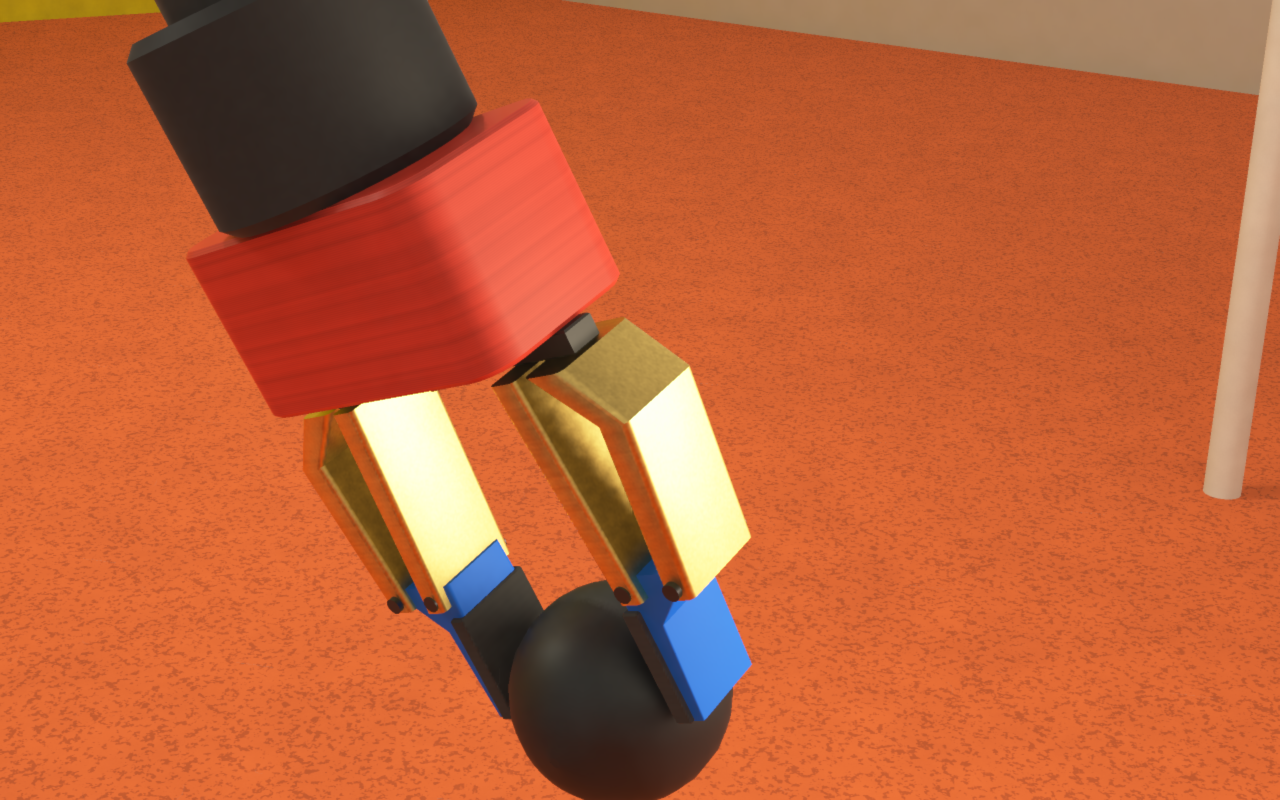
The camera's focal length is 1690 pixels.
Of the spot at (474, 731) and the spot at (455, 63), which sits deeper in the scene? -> the spot at (474, 731)
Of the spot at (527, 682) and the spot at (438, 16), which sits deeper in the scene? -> the spot at (438, 16)
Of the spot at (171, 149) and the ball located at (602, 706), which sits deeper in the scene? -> the spot at (171, 149)
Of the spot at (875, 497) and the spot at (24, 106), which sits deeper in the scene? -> the spot at (24, 106)
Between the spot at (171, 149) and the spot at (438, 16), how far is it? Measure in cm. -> roughly 185.4 cm
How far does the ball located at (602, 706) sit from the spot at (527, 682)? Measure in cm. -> roughly 2.2 cm
